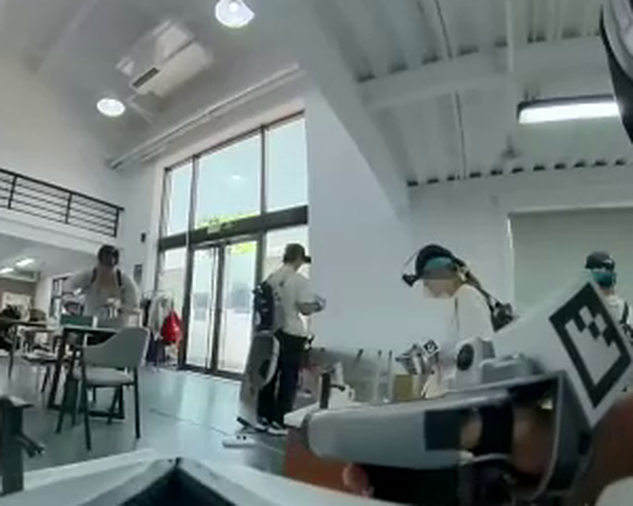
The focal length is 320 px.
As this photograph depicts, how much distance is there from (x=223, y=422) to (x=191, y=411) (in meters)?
0.397

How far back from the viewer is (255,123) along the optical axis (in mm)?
5501

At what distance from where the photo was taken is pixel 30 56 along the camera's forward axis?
374.2cm

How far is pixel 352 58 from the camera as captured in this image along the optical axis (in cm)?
214.5

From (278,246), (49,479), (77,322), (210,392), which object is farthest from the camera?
(278,246)

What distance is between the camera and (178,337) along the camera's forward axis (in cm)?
510.9

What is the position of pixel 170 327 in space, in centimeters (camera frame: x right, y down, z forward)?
(-246.9, 127.7, 505.3)

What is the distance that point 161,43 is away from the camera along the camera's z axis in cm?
413.6

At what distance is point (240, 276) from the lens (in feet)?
17.276

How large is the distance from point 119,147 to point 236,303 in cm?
435.0

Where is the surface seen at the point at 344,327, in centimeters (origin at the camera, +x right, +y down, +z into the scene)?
(34.6, 85.8, 389.6)

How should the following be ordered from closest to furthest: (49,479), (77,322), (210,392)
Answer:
(49,479) → (77,322) → (210,392)

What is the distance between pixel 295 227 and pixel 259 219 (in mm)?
647

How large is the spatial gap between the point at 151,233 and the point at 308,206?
3.139m

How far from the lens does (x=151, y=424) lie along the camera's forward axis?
6.599 feet

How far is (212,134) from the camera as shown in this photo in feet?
18.218

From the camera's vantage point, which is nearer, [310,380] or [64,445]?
[64,445]

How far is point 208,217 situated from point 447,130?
4.107 m

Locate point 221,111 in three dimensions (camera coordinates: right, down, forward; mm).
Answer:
(-1479, -2516, 5337)

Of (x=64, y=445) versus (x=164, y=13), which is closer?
(x=64, y=445)

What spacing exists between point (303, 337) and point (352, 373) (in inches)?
40.98

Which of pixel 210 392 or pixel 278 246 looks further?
pixel 278 246

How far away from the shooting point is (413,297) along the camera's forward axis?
12.270 feet
